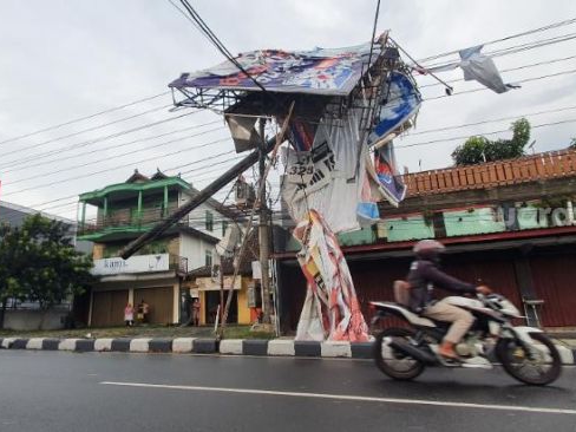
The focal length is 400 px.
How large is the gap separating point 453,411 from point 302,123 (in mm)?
9813

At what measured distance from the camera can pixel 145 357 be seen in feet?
27.4

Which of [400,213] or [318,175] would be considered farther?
[400,213]

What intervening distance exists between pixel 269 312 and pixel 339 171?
4982 millimetres

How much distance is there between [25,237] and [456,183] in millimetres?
20273

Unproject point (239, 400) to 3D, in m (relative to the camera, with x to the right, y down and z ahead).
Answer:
(-0.48, 1.79, 3.92)

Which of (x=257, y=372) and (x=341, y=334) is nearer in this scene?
(x=257, y=372)

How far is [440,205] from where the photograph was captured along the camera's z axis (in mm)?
13490

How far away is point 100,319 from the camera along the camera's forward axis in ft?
79.4

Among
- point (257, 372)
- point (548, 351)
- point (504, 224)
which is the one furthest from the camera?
point (504, 224)

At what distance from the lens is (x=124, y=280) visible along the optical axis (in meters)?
23.7

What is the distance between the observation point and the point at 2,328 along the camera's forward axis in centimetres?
2235

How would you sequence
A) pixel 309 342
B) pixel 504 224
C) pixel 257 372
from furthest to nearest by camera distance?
1. pixel 504 224
2. pixel 309 342
3. pixel 257 372

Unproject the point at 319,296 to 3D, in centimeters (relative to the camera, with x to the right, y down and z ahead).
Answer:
(77, 199, 999)

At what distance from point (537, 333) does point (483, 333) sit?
1.81 ft

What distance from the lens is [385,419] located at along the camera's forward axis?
10.4ft

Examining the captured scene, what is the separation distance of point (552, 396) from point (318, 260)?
20.6ft

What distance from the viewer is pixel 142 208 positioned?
25314 mm

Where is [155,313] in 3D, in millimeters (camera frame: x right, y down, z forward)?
(-7745, 5678, 23532)

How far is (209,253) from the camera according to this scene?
92.6 ft

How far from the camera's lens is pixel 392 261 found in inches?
519

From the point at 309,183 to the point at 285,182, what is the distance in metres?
0.88

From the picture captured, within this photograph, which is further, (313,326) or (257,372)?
(313,326)
